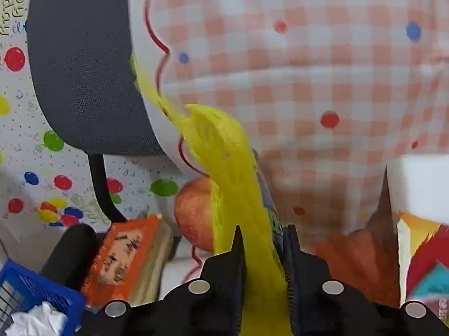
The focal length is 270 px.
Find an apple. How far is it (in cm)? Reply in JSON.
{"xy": [193, 202], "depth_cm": 23.6}
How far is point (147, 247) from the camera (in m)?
0.220
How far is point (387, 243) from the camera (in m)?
0.231
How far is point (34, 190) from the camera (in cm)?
42.9
